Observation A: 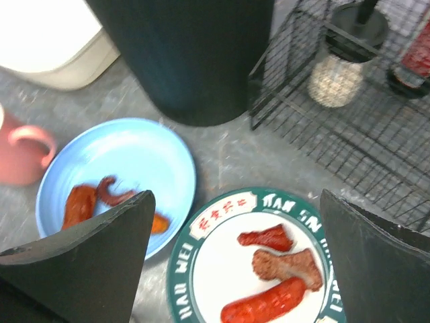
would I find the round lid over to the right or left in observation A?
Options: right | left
right

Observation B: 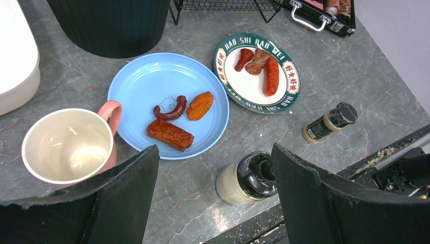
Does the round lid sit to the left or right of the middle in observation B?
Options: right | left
left

